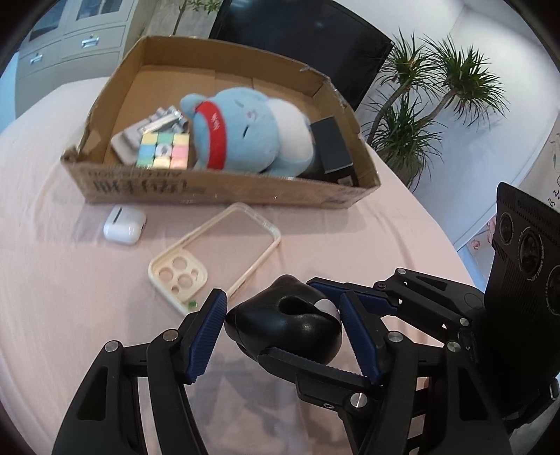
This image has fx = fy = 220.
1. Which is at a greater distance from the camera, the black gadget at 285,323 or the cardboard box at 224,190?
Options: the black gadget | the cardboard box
the cardboard box
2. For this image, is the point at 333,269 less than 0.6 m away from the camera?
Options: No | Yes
Yes
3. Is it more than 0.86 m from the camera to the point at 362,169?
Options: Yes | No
No
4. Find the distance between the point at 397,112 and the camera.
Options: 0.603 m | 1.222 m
1.222 m
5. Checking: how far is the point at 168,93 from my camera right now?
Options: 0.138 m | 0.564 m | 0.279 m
0.279 m
